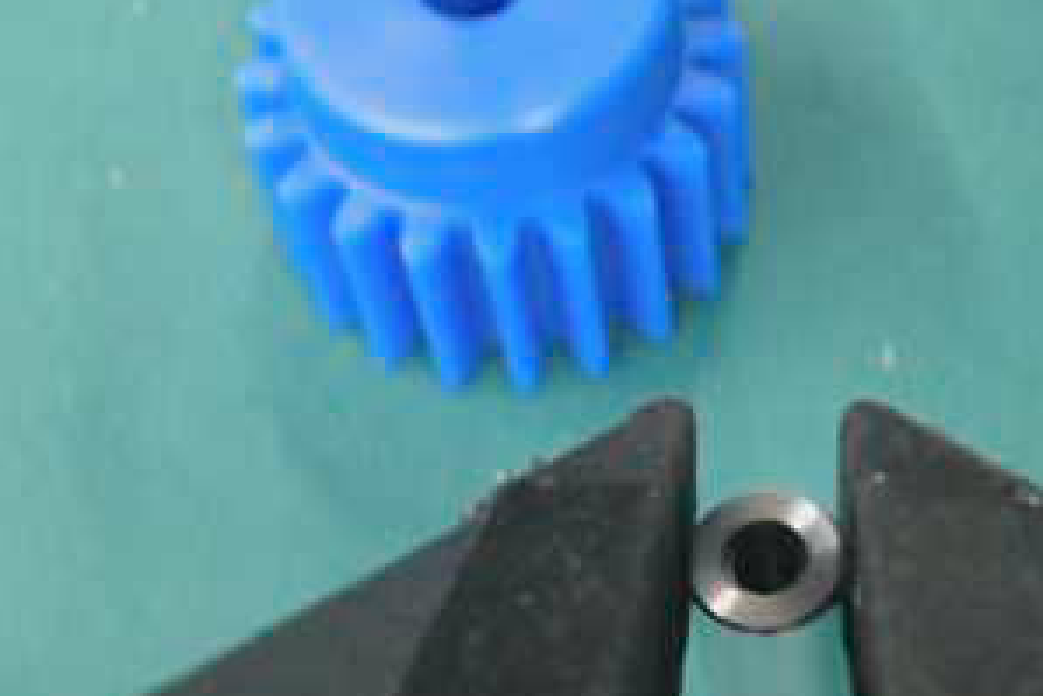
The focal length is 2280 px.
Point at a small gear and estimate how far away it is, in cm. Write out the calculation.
Location: (491, 85)
Edge pixels: (247, 121), (747, 102)
Size in pixels = sqrt((747 - 247)**2 + (121 - 102)**2) = 500 px
Real size ~ 6.2 cm
Distance from the camera = focal length * real size / size in pixels = 2280 * 6.2 / 500 = 28.3 cm
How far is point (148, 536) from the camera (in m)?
0.29
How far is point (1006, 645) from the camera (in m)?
0.11
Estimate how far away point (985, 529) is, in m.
0.12
